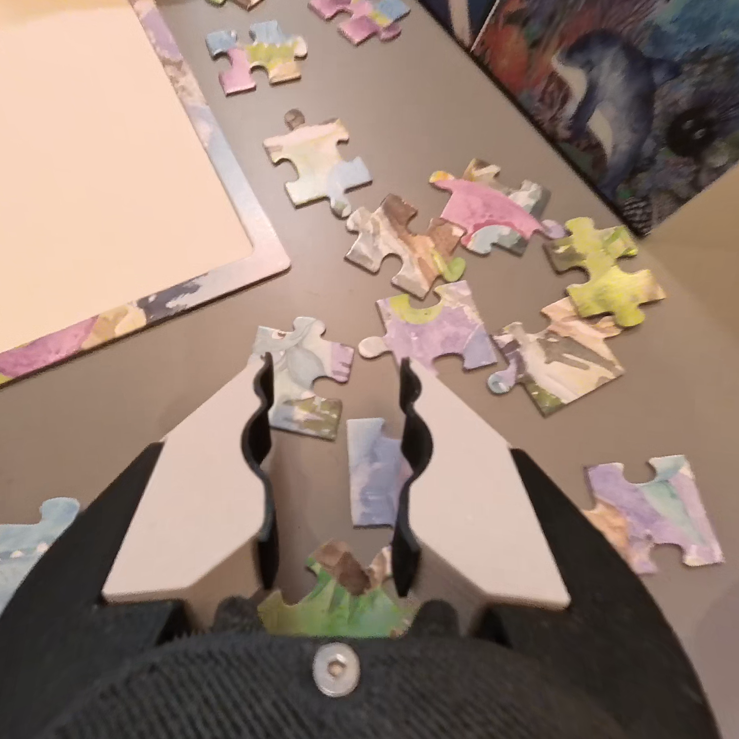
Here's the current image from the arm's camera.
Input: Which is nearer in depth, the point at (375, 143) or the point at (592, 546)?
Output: The point at (592, 546) is closer.
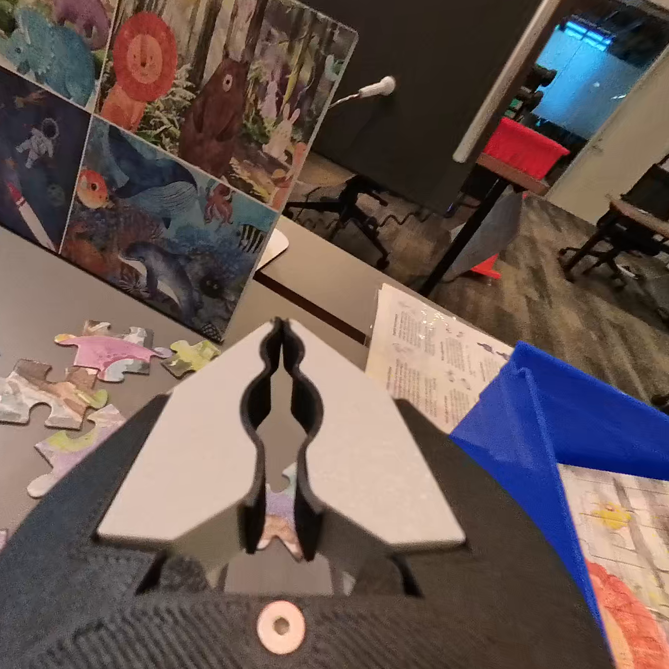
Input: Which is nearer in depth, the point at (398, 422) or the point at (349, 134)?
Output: The point at (398, 422) is closer.
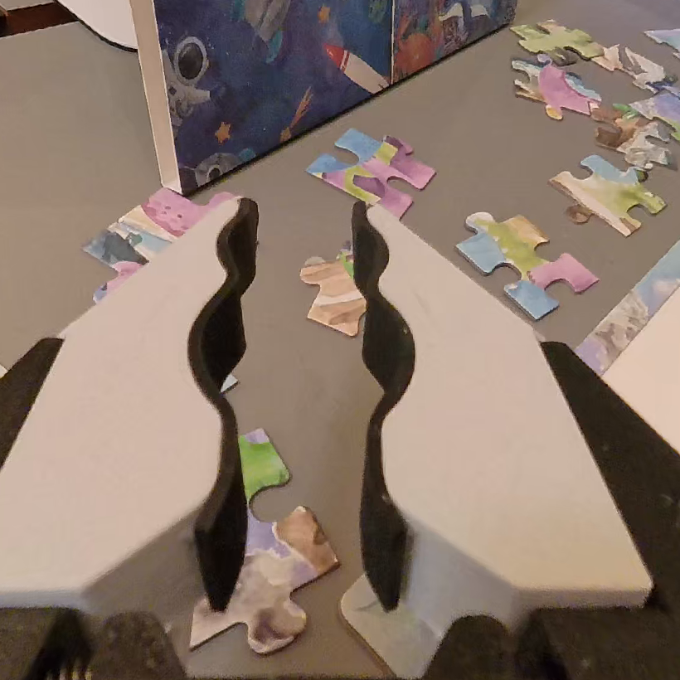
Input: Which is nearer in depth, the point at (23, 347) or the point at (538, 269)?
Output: The point at (23, 347) is closer.
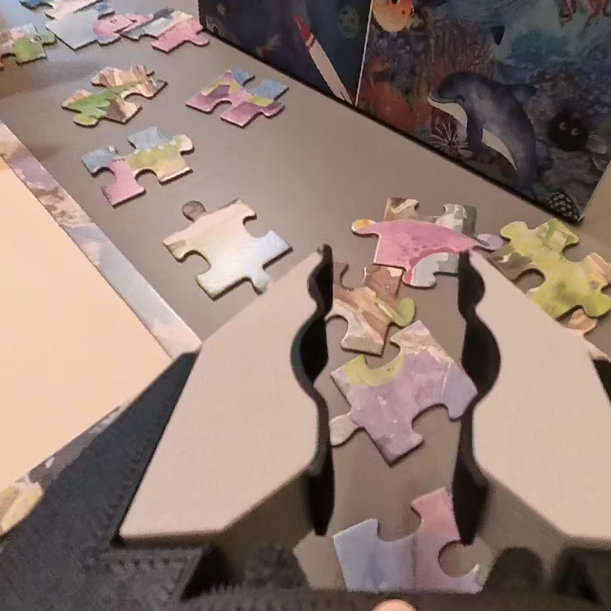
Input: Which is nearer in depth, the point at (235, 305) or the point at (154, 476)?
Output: The point at (154, 476) is closer.
